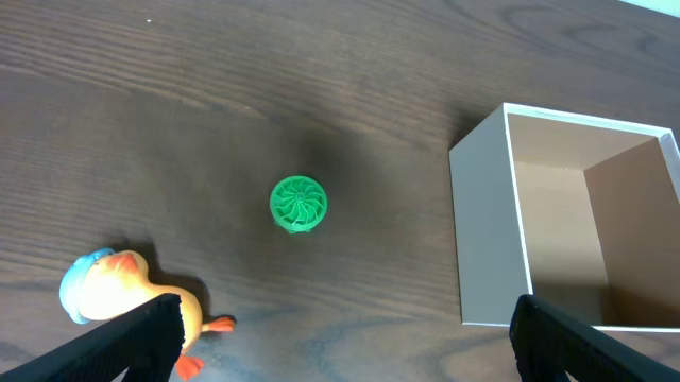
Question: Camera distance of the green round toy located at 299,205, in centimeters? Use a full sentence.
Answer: The green round toy located at 299,205 has a depth from the camera of 30.7 cm.

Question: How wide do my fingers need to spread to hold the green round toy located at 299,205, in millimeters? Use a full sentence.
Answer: The green round toy located at 299,205 is approximately 51 mm in width.

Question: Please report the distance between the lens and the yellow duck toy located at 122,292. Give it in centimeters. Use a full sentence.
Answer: From the viewpoint of this photo, the yellow duck toy located at 122,292 is 24.8 cm away.

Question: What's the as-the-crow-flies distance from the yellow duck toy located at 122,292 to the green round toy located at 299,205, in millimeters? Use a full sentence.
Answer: The actual distance between the yellow duck toy located at 122,292 and the green round toy located at 299,205 is close to 148 mm.

